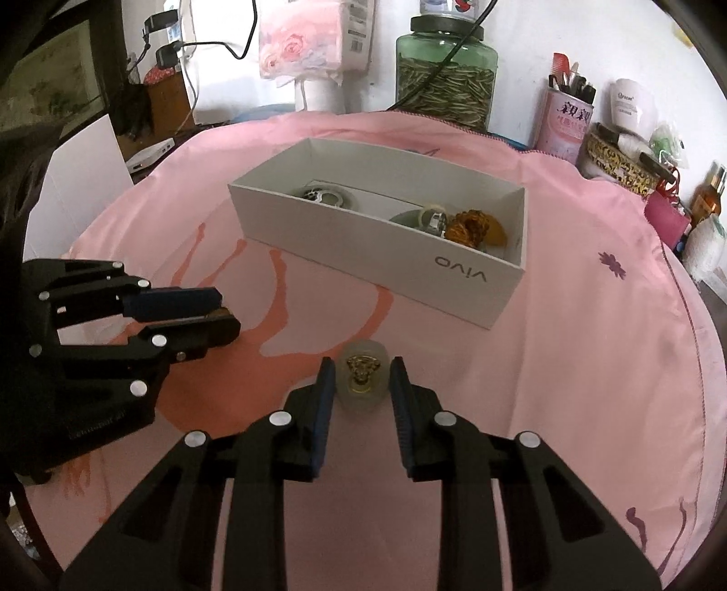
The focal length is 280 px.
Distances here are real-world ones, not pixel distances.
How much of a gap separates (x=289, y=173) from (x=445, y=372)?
0.636 ft

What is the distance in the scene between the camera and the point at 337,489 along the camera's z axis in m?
0.10

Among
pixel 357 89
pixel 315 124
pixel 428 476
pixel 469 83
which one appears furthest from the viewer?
pixel 357 89

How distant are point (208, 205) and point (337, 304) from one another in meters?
0.18

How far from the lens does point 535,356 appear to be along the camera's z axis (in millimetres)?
129

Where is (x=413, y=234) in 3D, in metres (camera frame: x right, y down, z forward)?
(0.024, -0.028, 0.124)

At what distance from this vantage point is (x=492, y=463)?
0.06 meters

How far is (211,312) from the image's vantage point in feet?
0.49

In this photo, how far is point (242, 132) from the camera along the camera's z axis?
0.32m

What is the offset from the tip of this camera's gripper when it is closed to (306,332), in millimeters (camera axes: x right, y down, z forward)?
(-30, -18, 16)

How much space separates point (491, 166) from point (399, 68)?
0.521 feet

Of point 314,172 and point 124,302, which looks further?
point 314,172

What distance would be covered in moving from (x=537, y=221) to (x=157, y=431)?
31.5 cm

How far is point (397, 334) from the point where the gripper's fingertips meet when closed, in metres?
0.03

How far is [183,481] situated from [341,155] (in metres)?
0.23

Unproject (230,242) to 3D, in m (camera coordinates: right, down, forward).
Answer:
(-0.101, -0.042, 0.195)

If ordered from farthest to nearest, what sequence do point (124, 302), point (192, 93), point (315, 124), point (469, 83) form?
point (192, 93) > point (315, 124) > point (469, 83) > point (124, 302)

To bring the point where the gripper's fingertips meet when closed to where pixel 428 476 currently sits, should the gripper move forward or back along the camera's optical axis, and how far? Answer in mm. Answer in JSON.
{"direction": "back", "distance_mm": 65}

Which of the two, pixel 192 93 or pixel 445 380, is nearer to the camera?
pixel 445 380

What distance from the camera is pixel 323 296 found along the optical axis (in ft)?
0.53

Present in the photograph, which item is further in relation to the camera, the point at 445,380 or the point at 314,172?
the point at 314,172

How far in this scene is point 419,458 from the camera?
6.6 cm

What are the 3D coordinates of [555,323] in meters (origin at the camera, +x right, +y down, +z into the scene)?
(0.119, 0.016, 0.141)

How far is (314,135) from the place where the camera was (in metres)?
0.29

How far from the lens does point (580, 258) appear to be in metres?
0.18

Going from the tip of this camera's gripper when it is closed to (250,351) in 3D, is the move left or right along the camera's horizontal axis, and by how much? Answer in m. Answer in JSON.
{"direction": "left", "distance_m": 0.060}

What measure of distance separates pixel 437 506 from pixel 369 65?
0.48m
